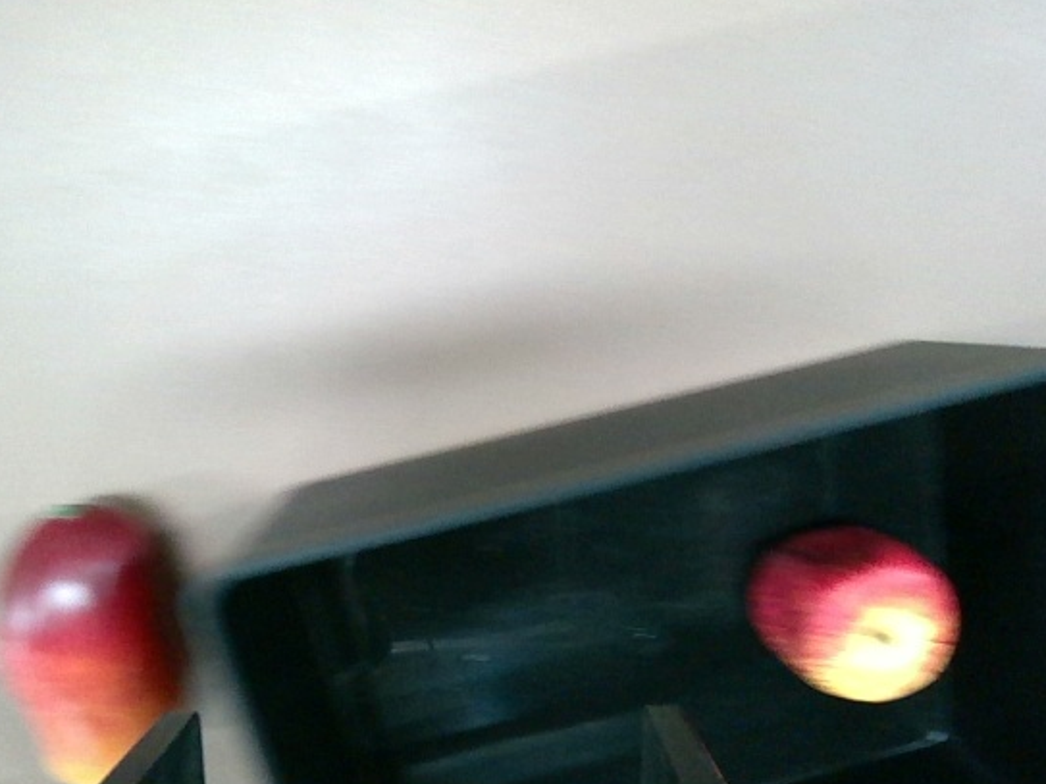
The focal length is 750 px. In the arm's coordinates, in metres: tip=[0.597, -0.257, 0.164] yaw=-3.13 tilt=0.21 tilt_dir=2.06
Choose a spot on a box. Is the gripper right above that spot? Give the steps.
Box: pixel (453, 627)
Going straight down, the gripper lands at: (412, 481)
Offset right in the image ≈ 0.016 m
Offset up in the image ≈ -0.072 m
Image right, in the arm's axes = (cos(yaw), sin(yaw)) = (cos(-3.13), sin(-3.13)) = (-1.000, -0.012)
Image up, in the arm's axes = (-sin(yaw), cos(yaw)) = (0.012, -1.000)
Move = offset right * image right + offset up * image up = 0.016 * (-1.000, -0.012) + (-0.072) * (0.012, -1.000) = (-0.017, 0.072) m
Target = tip + move = (0.597, -0.257) + (-0.017, 0.072) = (0.580, -0.185) m
Length of the move = sqrt((-0.017)^2 + 0.072^2) = 0.074 m
Lined up (within 0.02 m)? 0.074 >= 0.02, so no
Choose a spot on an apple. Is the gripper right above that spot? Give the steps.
Apple: pixel (846, 603)
Going straight down, the gripper lands at: (412, 481)
Offset right in the image ≈ 0.169 m
Offset up in the image ≈ -0.040 m
Image right, in the arm's axes = (cos(yaw), sin(yaw)) = (cos(-3.13), sin(-3.13)) = (-1.000, -0.012)
Image up, in the arm's axes = (-sin(yaw), cos(yaw)) = (0.012, -1.000)
Move = offset right * image right + offset up * image up = 0.169 * (-1.000, -0.012) + (-0.040) * (0.012, -1.000) = (-0.169, 0.038) m
Target = tip + move = (0.597, -0.257) + (-0.169, 0.038) = (0.428, -0.219) m
Length of the move = sqrt((-0.169)^2 + 0.038^2) = 0.173 m
Lined up (within 0.02 m)? 0.173 >= 0.02, so no
